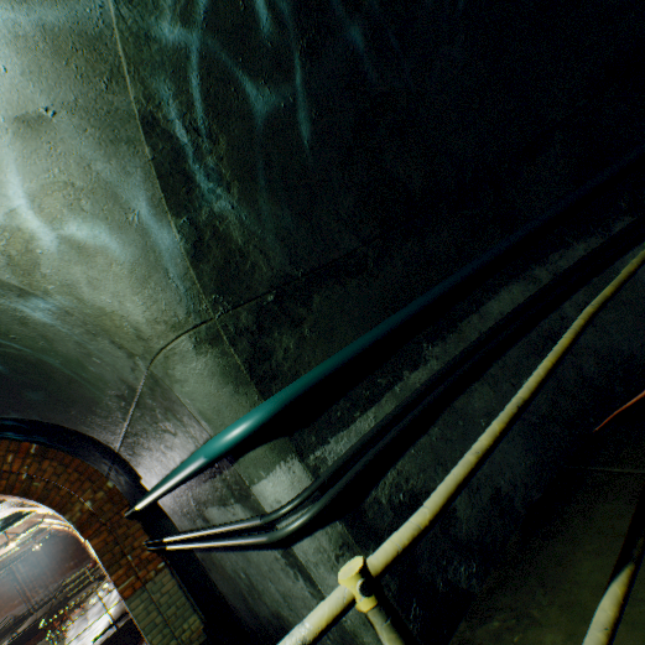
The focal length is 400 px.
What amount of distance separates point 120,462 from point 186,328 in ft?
10.3

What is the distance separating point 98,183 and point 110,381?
1464 mm

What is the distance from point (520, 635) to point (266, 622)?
221 cm

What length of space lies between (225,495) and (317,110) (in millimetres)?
2653

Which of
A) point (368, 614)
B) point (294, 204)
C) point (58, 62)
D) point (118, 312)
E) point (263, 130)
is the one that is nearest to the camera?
point (368, 614)

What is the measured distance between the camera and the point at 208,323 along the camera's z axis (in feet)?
7.28

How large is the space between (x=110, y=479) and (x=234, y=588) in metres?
3.01

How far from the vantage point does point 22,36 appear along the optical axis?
1602mm

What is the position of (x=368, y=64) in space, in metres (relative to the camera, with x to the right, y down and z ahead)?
(0.32, -1.80, 2.86)

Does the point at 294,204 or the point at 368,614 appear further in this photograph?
the point at 294,204

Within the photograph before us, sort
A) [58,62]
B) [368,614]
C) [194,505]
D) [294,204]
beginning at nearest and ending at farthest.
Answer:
[368,614] < [58,62] < [294,204] < [194,505]

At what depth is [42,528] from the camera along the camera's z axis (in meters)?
20.0

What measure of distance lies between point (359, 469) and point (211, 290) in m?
1.34

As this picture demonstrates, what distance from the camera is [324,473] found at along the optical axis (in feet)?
7.21

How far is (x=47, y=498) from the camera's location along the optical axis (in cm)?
533

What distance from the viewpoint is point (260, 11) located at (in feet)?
7.41

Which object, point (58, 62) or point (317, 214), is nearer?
point (58, 62)

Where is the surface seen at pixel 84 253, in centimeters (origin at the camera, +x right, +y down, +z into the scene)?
(-119, -34, 197)

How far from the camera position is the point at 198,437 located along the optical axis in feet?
7.93

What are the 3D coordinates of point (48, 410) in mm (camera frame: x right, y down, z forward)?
(-2824, 913, 3984)

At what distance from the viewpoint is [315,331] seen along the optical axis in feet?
8.53

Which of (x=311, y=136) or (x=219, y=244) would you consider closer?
(x=219, y=244)

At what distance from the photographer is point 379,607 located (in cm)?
77
